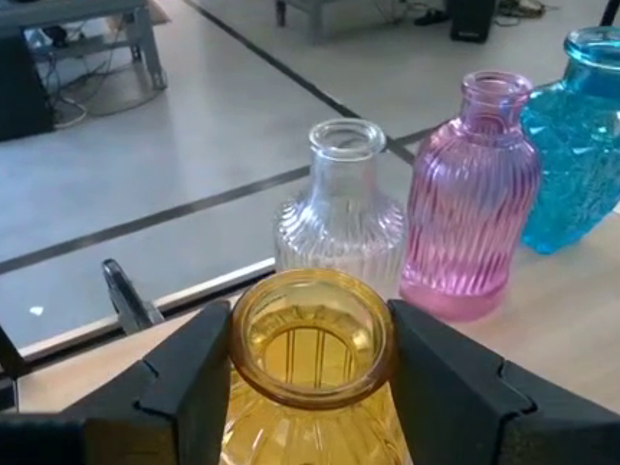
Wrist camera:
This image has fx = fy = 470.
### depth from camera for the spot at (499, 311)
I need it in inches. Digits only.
11.1

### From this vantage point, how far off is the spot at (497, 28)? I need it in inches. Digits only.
139.6

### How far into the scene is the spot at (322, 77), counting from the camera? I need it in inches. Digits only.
116.8

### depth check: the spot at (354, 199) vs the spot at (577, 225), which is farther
spot at (577, 225)

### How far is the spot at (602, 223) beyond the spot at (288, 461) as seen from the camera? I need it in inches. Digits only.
9.5

